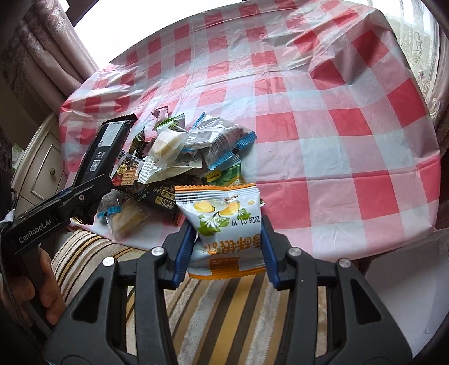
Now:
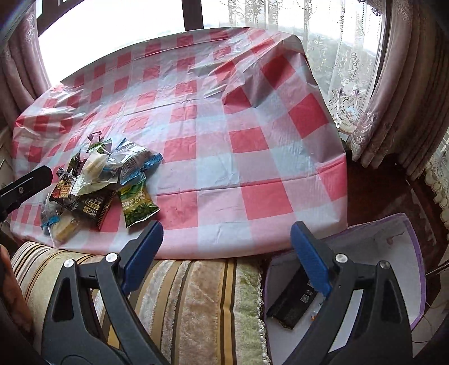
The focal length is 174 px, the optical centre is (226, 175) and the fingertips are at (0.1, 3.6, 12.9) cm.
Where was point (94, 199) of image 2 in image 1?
[169, 187]
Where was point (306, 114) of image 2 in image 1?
[405, 101]
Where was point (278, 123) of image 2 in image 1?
[377, 107]
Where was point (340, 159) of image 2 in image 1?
[436, 157]
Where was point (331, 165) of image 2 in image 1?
[428, 163]
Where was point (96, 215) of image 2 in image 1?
[174, 207]
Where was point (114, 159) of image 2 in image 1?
[195, 137]
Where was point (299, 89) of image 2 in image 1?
[396, 72]
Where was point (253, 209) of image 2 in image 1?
[366, 207]
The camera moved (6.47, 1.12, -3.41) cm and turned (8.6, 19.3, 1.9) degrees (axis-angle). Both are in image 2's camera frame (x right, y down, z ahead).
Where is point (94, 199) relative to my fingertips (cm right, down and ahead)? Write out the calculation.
Match in image 1: (169, 187)
Lens distortion: too large to triangulate
Depth ~ 20.1 cm
Right of the camera ~ -19.7 cm
Down from the camera ~ 3.6 cm
Offset = (right, down, depth) - fingertips = (-19.7, 3.6, 20.1) - (0.1, 3.6, 12.9) = (-19.8, 0.0, 7.2) cm
If I closed now, would that point be between the fingertips? no
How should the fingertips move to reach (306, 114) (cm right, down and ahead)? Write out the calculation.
Match in image 1: (405, 101)
Lens distortion: too large to triangulate
Depth ~ 24.7 cm
Right of the camera ~ 12.9 cm
Down from the camera ~ -9.9 cm
Offset = (right, down, depth) - fingertips = (12.9, -9.9, 24.7) - (0.1, 3.6, 12.9) = (12.8, -13.5, 11.8) cm
If I closed now, would that point be between the fingertips? no
